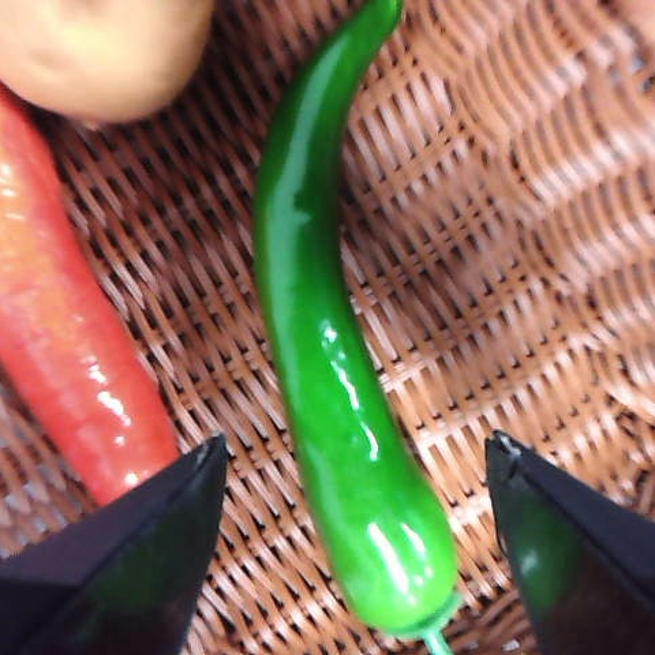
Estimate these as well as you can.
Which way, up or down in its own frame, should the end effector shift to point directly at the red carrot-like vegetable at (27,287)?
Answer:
The gripper should go up.
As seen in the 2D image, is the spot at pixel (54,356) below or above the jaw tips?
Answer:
The spot at pixel (54,356) appears above the jaw tips in the 2D image.
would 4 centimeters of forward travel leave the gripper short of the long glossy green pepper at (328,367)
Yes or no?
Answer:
no
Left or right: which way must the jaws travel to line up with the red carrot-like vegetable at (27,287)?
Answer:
That's left.
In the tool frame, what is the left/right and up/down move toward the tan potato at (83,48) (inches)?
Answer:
Move the gripper 2.1 inches left and 3.2 inches up.
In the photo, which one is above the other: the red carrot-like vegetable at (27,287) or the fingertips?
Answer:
In the photo, the red carrot-like vegetable at (27,287) is above the fingertips.
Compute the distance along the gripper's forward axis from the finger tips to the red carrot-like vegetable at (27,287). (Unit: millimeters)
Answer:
About 20 millimeters, forward only.
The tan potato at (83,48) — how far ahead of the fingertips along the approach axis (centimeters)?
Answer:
Approximately 1.9 centimeters.
